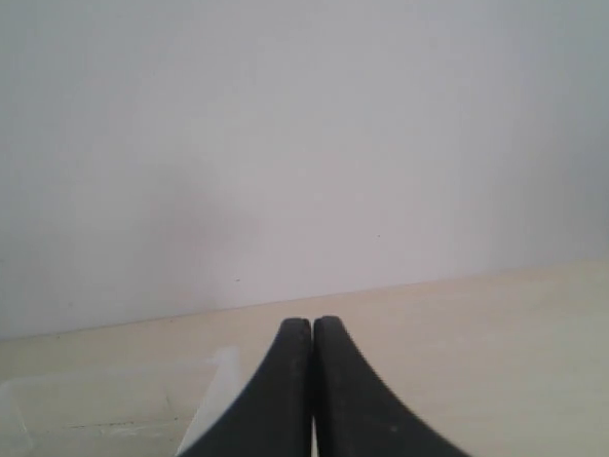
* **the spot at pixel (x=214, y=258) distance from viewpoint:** 71 centimetres
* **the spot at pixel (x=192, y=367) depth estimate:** 48 centimetres
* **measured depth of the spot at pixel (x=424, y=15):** 58 centimetres
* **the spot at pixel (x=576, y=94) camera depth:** 62 centimetres
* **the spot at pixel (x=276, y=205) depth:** 68 centimetres
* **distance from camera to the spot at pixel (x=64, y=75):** 61 centimetres
